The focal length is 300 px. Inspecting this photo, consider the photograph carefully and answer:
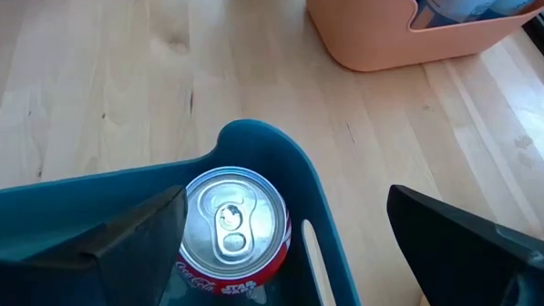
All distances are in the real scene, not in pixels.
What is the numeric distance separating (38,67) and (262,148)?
0.286 meters

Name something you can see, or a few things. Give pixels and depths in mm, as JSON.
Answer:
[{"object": "red Coca-Cola can", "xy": [234, 228], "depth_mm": 139}]

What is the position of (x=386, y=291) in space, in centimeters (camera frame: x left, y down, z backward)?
(-9.8, 11.9, -25.3)

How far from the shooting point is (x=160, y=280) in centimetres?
8.7

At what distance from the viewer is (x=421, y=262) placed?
3.62 inches

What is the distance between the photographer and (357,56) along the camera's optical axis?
0.331 metres

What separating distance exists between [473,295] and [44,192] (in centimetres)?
23.4

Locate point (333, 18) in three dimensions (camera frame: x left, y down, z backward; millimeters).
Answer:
(-66, -142, -314)

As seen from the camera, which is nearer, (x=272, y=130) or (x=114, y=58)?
(x=272, y=130)

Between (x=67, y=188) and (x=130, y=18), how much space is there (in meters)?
0.246

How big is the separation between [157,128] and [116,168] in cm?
5.4

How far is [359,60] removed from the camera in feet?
1.107

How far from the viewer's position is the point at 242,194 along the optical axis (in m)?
0.148

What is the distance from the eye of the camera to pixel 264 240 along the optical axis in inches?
5.50

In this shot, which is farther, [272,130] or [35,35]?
[35,35]

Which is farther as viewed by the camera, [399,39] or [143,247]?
[399,39]

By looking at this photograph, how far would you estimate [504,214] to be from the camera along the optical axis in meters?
0.300

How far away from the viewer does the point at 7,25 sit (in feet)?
1.064
